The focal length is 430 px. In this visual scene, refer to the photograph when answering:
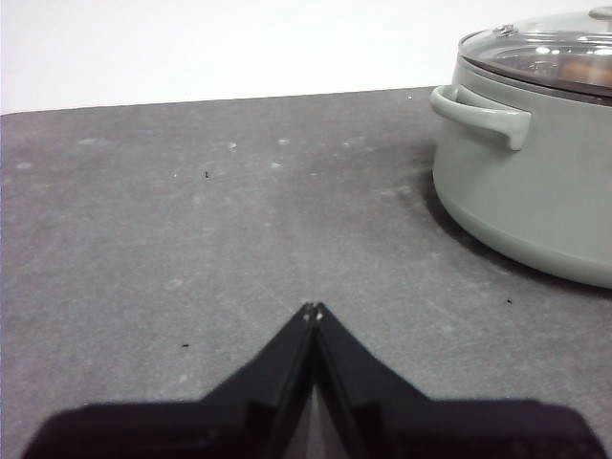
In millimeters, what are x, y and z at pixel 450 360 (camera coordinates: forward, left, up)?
(267, -84, -80)

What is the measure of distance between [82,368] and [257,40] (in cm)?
59.1

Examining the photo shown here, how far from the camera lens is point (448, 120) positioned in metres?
0.344

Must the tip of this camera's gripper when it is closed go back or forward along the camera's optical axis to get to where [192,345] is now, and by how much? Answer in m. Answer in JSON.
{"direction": "forward", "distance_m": 0.148}

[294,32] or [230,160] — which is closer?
[230,160]

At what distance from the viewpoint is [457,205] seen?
34.7 centimetres

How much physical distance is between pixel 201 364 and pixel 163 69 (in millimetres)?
586

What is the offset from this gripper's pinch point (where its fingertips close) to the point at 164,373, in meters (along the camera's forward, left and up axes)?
(0.130, 0.089, -0.060)

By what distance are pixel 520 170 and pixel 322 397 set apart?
9.37 inches

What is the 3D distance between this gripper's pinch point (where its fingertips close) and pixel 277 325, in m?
0.167

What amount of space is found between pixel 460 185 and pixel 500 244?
0.175 feet

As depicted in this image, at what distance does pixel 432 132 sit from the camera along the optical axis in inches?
23.04

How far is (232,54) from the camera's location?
0.713m

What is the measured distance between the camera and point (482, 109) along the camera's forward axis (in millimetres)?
272

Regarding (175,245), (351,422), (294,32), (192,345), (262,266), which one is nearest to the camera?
(351,422)

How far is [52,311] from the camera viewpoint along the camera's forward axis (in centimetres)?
30.9

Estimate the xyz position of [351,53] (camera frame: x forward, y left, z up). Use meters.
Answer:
(0.739, -0.065, 0.301)

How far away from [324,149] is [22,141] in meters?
0.415

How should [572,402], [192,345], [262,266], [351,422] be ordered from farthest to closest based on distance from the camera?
[262,266] → [192,345] → [572,402] → [351,422]

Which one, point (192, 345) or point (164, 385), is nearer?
point (164, 385)

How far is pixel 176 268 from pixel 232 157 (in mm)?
224

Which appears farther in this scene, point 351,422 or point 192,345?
point 192,345

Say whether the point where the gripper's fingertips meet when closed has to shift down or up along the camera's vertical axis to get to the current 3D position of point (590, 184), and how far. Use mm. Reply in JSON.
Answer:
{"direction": "up", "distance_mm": 54}

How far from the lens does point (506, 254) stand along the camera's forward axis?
0.329m

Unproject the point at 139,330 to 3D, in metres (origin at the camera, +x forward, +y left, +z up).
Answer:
(0.293, 0.117, -0.067)

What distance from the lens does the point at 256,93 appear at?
0.753m

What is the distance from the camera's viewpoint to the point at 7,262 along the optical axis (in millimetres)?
358
